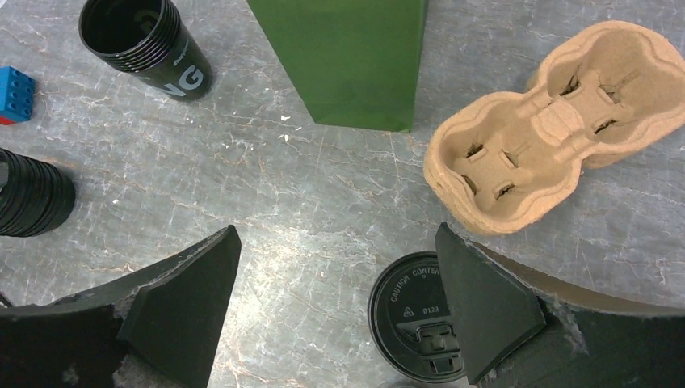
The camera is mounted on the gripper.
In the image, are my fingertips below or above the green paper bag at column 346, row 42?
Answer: below
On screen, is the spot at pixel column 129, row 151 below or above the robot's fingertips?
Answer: above
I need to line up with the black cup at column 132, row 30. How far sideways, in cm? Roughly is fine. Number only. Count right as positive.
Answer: -23
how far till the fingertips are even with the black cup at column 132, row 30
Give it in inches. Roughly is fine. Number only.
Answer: 12
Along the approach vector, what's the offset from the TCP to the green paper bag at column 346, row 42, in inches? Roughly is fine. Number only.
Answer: 6
